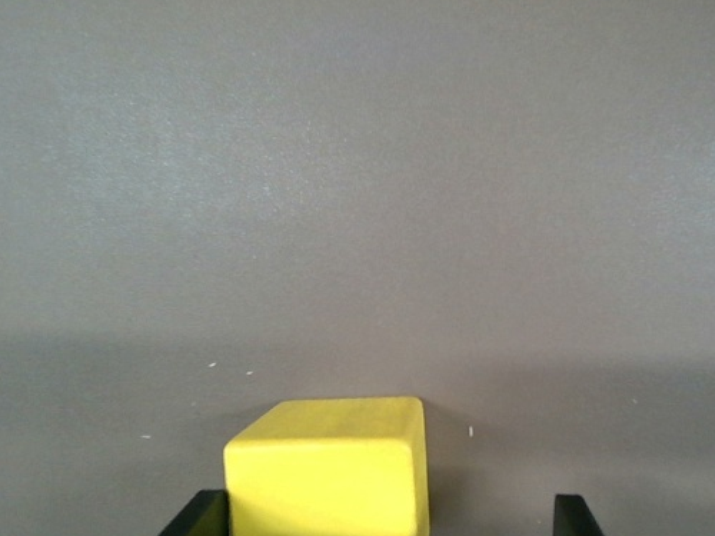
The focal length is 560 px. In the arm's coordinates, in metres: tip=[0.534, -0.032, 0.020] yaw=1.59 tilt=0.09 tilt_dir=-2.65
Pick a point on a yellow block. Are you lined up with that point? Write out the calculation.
Yellow block: pixel (325, 475)
Where the gripper would land: (396, 508)
Offset right in the image: about -0.016 m
Offset up in the image: about 0.018 m
Image right, in the arm's axes = (cos(yaw), sin(yaw)) = (cos(1.59), sin(1.59)) = (-0.019, 1.000)
Image up, in the arm's axes = (-sin(yaw), cos(yaw)) = (-1.000, -0.019)
Move = offset right * image right + offset up * image up = -0.016 * (-0.019, 1.000) + 0.018 * (-1.000, -0.019) = (-0.018, -0.016) m
New position = tip + move = (0.534, -0.032) + (-0.018, -0.016) = (0.516, -0.048) m
Length of the move = sqrt((-0.018)^2 + (-0.016)^2) = 0.024 m
Lined up (within 0.02 m)? 0.024 >= 0.02, so no
